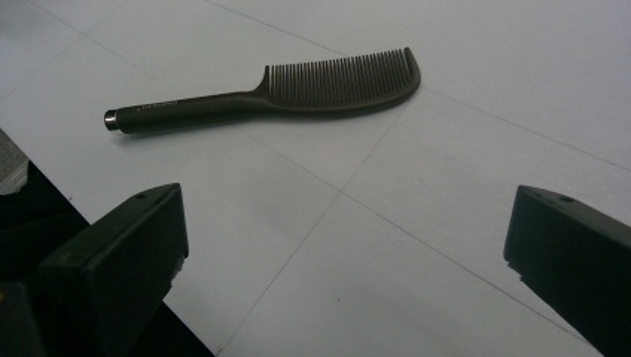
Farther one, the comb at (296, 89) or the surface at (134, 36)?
The surface at (134, 36).
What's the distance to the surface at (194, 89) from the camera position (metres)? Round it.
0.25 metres.
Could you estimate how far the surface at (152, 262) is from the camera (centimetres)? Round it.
7 centimetres.
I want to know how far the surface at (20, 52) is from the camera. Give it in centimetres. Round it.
31 centimetres.
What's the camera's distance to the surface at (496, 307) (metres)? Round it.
0.15 metres.
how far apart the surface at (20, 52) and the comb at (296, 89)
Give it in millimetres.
295 millimetres.
